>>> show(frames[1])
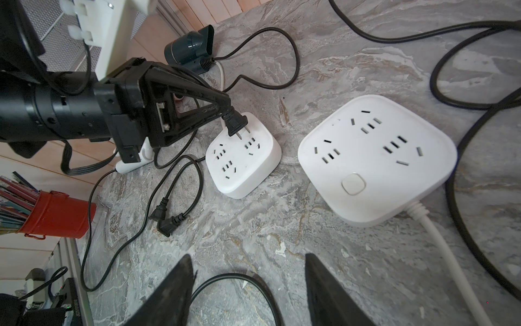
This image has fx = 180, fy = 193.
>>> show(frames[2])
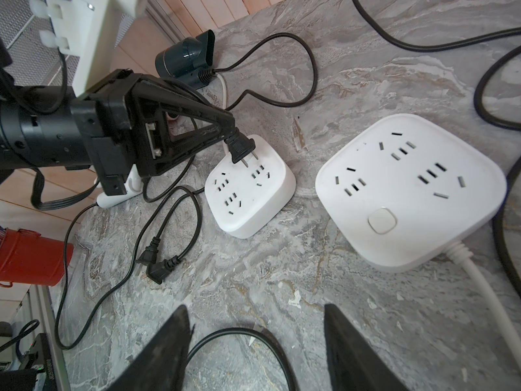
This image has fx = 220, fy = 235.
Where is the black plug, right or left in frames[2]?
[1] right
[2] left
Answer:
2
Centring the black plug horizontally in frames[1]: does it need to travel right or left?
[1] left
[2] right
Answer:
2
